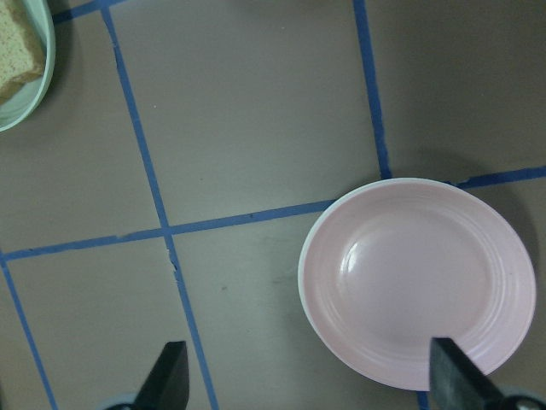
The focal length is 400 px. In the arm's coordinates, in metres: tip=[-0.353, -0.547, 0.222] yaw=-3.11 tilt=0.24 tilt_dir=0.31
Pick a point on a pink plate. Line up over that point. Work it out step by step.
Pink plate: at (408, 262)
Where the gripper would land: (344, 223)
Error right in the picture ≈ 0.061 m
Error up in the picture ≈ -0.039 m
Picture right, in the arm's axes = (cos(yaw), sin(yaw)) = (cos(-3.11), sin(-3.11)) = (-1.000, -0.032)
Picture up, in the arm's axes = (-sin(yaw), cos(yaw)) = (0.032, -1.000)
Move = error right × picture right + error up × picture up = 0.061 × (-1.000, -0.032) + (-0.039) × (0.032, -1.000) = (-0.062, 0.037) m
Goal = tip + move = (-0.353, -0.547) + (-0.062, 0.037) = (-0.415, -0.510) m
Length of the move = √((-0.062)² + 0.037²) = 0.072 m
Lined up before the move (within 0.02 m)? 0.072 ≥ 0.02, so no
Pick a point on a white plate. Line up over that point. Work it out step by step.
White plate: at (21, 104)
Where the gripper would land: (344, 223)
Error right in the picture ≈ -0.355 m
Error up in the picture ≈ 0.126 m
Picture right, in the arm's axes = (cos(yaw), sin(yaw)) = (cos(-3.11), sin(-3.11)) = (-1.000, -0.032)
Picture up, in the arm's axes = (-sin(yaw), cos(yaw)) = (0.032, -1.000)
Move = error right × picture right + error up × picture up = -0.355 × (-1.000, -0.032) + 0.126 × (0.032, -1.000) = (0.359, -0.115) m
Goal = tip + move = (-0.353, -0.547) + (0.359, -0.115) = (0.006, -0.662) m
Length of the move = √(0.359² + (-0.115)²) = 0.377 m
Lined up before the move (within 0.02 m)? 0.377 ≥ 0.02, so no
